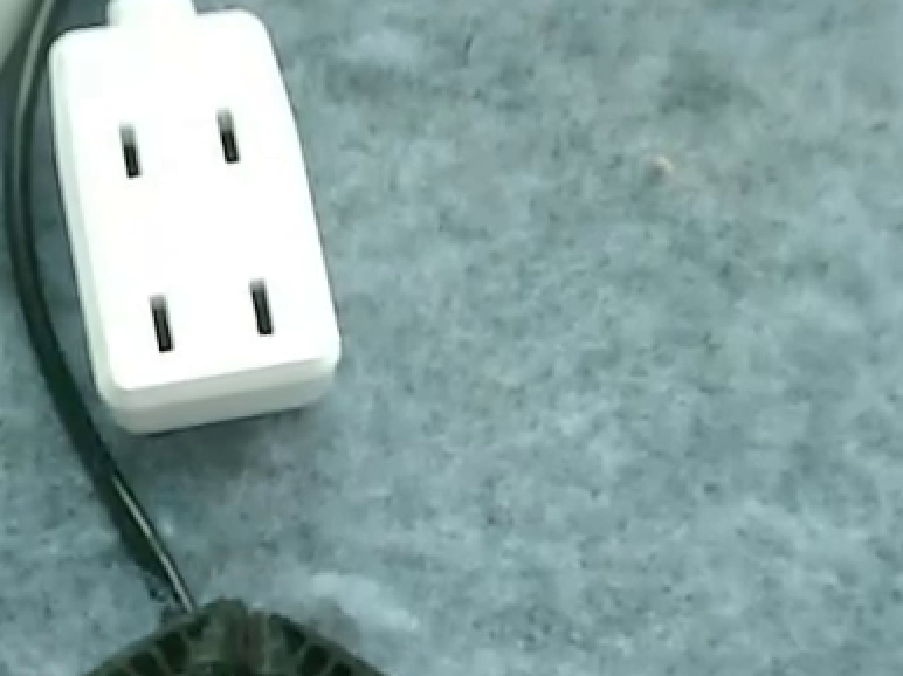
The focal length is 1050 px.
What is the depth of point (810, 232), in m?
0.15
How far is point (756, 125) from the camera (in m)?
0.15
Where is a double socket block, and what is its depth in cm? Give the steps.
Pixel: (192, 214)
Edge pixels: (66, 223), (307, 179)
Span in pixels = sqrt((307 - 66)^2 + (223 - 179)^2) = 245 px
Actual span ≈ 3.0 cm
Distance from the camera = focal length * actual span / span in pixels = 1050 * 3.0 / 245 = 12.9 cm
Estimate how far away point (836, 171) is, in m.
0.15
